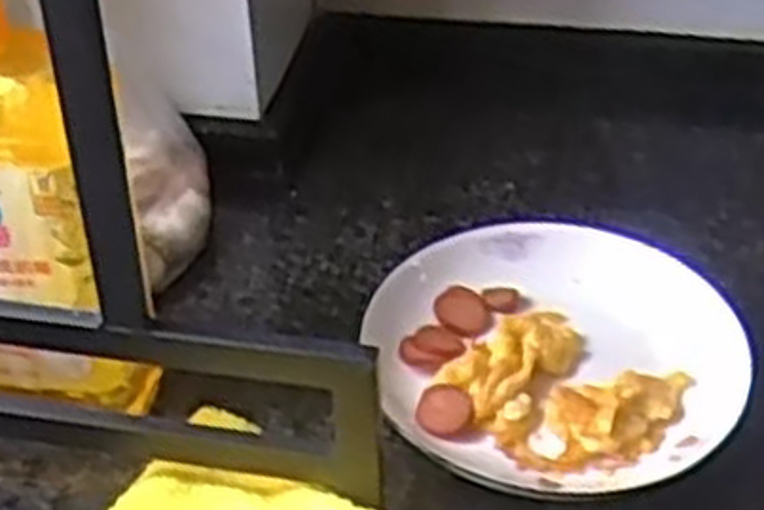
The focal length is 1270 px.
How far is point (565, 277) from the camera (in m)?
0.652
